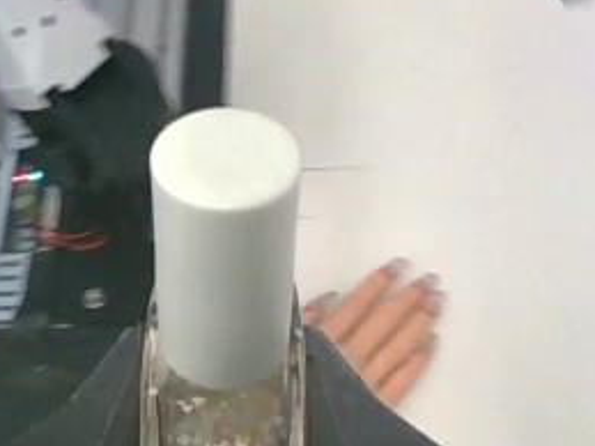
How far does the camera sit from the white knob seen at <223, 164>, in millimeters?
95 millimeters
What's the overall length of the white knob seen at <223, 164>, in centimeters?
3.3 centimeters
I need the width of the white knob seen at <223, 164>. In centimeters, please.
1.5 centimeters
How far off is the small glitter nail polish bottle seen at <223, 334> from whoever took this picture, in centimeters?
10.3 centimeters
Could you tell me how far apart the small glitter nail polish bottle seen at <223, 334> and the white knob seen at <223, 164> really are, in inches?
0.8 inches
